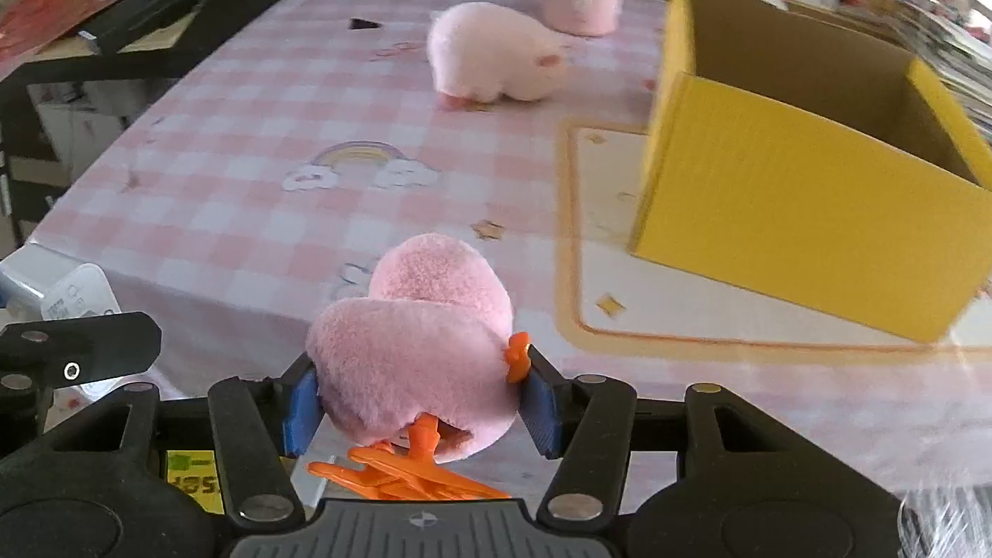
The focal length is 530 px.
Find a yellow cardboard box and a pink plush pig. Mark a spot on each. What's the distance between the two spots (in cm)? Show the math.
Yellow cardboard box: pixel (815, 171), depth ≈ 19.8 cm
Pink plush pig: pixel (487, 50), depth ≈ 36.9 cm
Difference across the image ≈ 17.4 cm
Depth difference = 36.9 - 19.8 = 17.1 cm
Straight-line distance = √(difference across the image² + depth difference²) = √(17.4² + 17.1²) = 24.4 cm
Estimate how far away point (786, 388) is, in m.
0.215
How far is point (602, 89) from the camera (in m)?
0.426
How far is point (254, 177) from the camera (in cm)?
35.1
